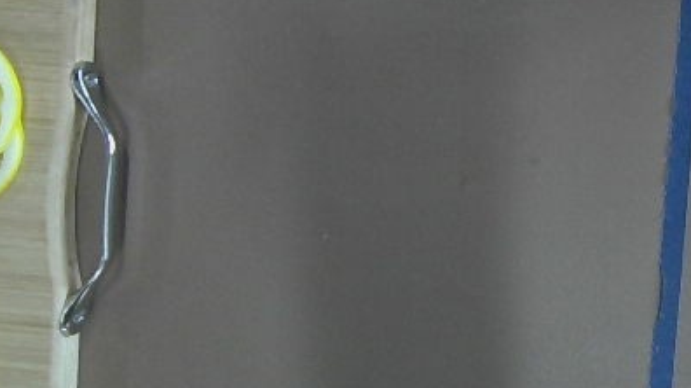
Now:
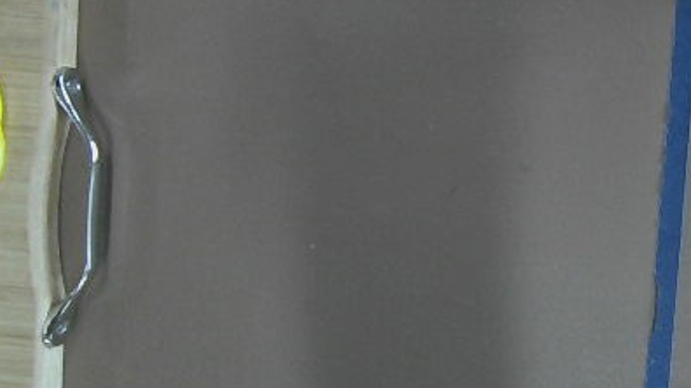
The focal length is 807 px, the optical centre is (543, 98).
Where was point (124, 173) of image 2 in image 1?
[141, 165]
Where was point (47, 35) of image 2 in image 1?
[67, 30]
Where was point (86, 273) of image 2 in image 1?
[103, 263]
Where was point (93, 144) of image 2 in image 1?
[110, 136]
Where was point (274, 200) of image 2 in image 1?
[288, 191]
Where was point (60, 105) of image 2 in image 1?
[78, 98]
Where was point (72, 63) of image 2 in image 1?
[90, 58]
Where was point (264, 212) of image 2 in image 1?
[278, 203]
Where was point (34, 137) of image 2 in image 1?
[52, 129]
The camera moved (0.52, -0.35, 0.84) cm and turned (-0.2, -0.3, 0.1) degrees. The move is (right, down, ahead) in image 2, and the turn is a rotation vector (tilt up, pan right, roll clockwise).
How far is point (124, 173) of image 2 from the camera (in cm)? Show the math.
Match in image 1: (141, 165)
Lens distortion: small
Without the rotation = (141, 165) rotated by (0.2, 0.3, -0.1) degrees = (146, 163)
Parallax in x = 146 - 124 = 22 px
Pixels from centre = 146 - 543 = -397 px
Depth = (focal length × move right - pixels from centre × move ahead) / parallax = (807 × 0.52 - (-397) × 0.84) / 22 = (419.64 - (-333.48)) / 22 = 753.12 / 22 = 34.2 cm
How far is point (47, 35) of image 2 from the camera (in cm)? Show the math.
Match in image 1: (67, 30)
Lens distortion: small
Without the rotation = (67, 30) rotated by (0.2, 0.3, -0.1) degrees = (72, 28)
Parallax in x = 72 - 47 = 25 px
Pixels from centre = 72 - 543 = -471 px
Depth = (focal length × move right - pixels from centre × move ahead) / parallax = (807 × 0.52 - (-471) × 0.84) / 25 = (419.64 - (-395.64)) / 25 = 815.28 / 25 = 32.6 cm
